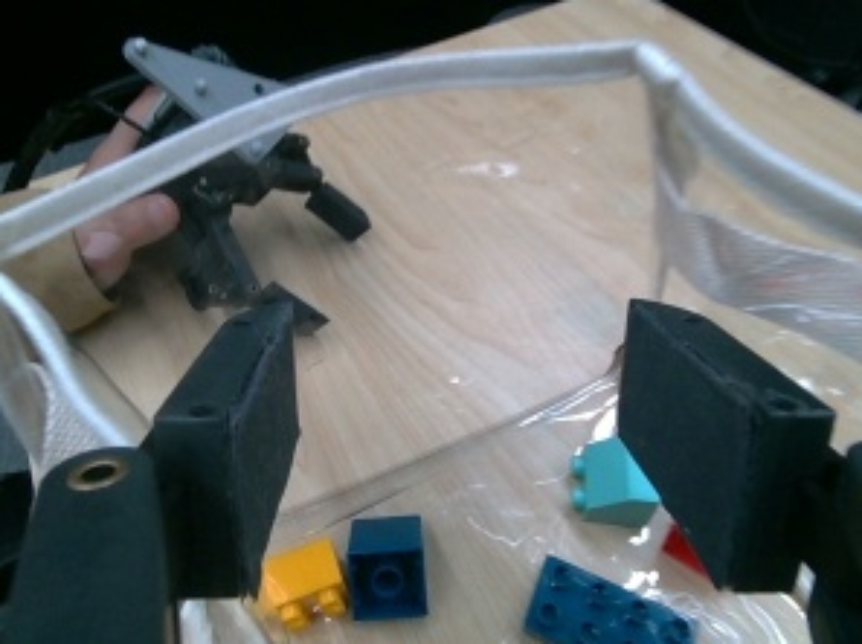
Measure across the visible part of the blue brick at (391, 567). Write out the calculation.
Real size ≈ 3.0 cm
Opposite edges: (350, 571), (422, 565)
Size in the image = sqrt((422 - 350)^2 + (571 - 565)^2) = 72 px
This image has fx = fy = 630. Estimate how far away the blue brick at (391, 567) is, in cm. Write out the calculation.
Depth = focal length * real size / size in the image = 630 * 3.0 / 72 = 26.2 cm
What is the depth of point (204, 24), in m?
1.224
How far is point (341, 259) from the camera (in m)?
0.404
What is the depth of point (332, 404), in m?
0.337
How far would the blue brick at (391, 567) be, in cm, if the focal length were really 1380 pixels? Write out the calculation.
Depth = focal length * real size / size in the image = 1380 * 3.0 / 72 = 57.5 cm
